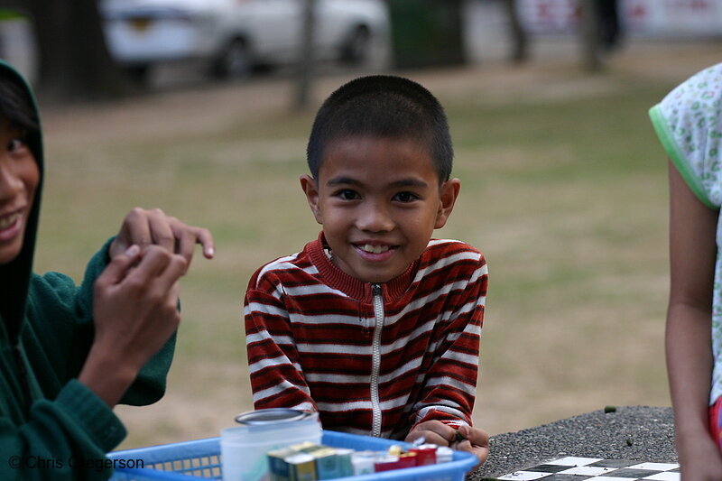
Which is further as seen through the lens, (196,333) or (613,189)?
(613,189)

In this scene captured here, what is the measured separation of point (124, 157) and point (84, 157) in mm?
535

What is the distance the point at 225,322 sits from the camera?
11606mm

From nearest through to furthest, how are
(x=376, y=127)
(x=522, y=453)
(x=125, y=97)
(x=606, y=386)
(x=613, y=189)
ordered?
(x=376, y=127)
(x=522, y=453)
(x=606, y=386)
(x=613, y=189)
(x=125, y=97)

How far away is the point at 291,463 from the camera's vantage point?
310 cm

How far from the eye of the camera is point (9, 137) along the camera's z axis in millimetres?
3291

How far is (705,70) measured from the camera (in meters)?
3.80

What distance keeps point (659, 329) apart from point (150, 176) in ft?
31.7

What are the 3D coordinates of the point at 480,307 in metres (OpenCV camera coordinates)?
(0.29, 0.16, 4.69)

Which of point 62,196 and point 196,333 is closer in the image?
point 196,333

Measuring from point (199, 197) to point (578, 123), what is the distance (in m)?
6.83

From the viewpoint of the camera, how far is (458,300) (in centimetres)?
464

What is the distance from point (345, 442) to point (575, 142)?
1804 cm

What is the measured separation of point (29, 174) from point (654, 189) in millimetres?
14306

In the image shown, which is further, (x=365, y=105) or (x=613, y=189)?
(x=613, y=189)

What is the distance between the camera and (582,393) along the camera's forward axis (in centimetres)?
947

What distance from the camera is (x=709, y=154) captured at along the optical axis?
3.71 m

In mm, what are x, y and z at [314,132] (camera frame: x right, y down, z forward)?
(-111, -259, 4647)

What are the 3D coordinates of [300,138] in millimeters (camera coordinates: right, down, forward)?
(-711, -1208, 23038)

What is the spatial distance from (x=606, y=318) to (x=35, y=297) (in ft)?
26.3

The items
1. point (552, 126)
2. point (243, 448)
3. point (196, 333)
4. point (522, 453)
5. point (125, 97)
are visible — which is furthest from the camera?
point (125, 97)

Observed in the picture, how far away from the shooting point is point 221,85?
32926 mm

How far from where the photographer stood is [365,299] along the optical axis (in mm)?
4483
